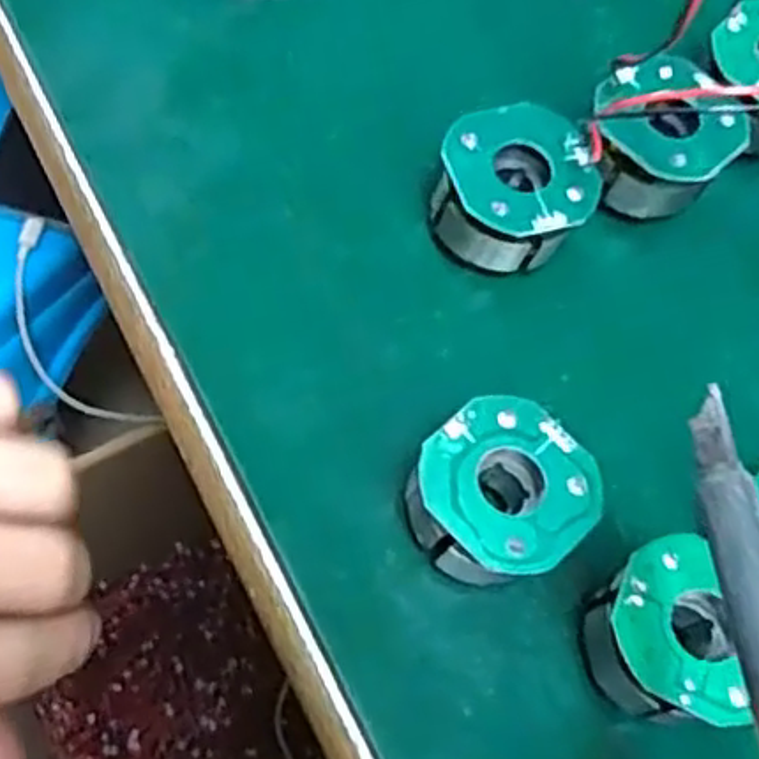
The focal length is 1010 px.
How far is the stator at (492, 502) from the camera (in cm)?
18.5
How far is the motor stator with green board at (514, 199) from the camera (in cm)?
21.4
